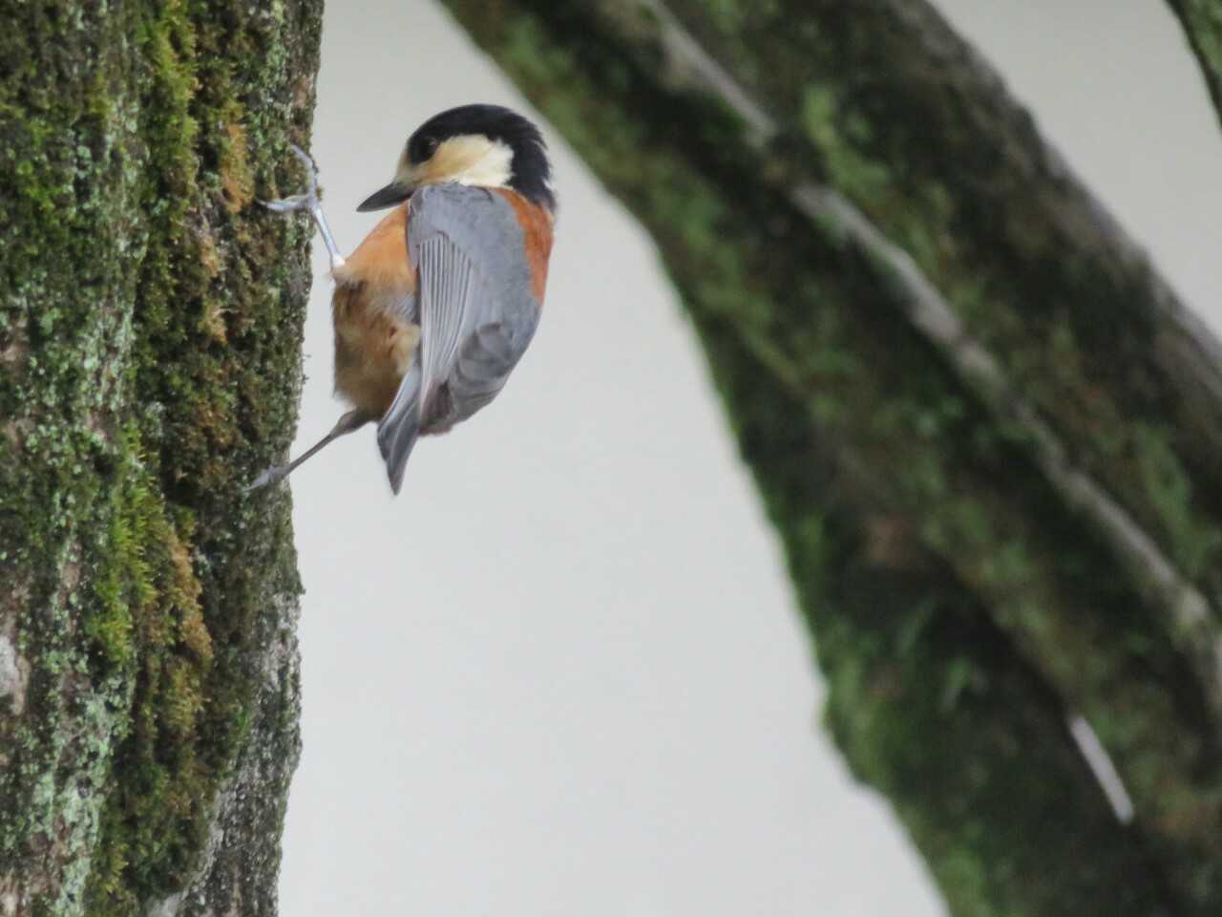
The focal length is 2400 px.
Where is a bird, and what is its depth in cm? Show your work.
Pixel: (437, 280)
Edges: (389, 485), (504, 108)
Size in pixels = √((504 − 389)² + (485 − 108)²) = 394 px
True size ≈ 10.8 cm
Distance = focal length × true size / size in pixels = 2400 × 10.8 / 394 = 65.8 cm
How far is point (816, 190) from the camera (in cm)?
35.1
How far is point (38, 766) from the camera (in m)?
0.472
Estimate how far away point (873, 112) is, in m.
0.353
